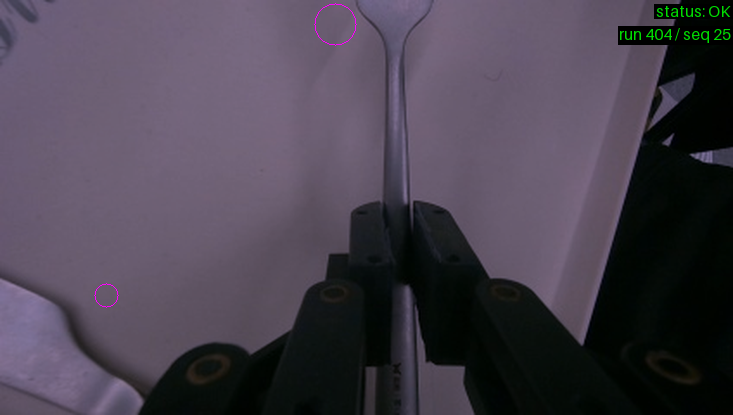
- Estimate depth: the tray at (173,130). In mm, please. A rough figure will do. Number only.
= 117
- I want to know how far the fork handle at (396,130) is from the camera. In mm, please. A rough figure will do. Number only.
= 97
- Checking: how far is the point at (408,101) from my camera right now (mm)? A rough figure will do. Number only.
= 146
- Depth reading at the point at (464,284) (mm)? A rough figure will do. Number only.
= 74
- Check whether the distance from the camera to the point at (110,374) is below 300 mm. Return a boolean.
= True
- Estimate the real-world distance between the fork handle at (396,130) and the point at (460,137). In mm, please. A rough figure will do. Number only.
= 64
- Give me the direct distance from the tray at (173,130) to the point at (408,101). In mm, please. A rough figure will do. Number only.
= 84
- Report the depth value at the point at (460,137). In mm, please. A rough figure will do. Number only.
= 152
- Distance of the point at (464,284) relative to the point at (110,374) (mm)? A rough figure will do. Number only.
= 102
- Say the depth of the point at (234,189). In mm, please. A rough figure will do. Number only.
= 121
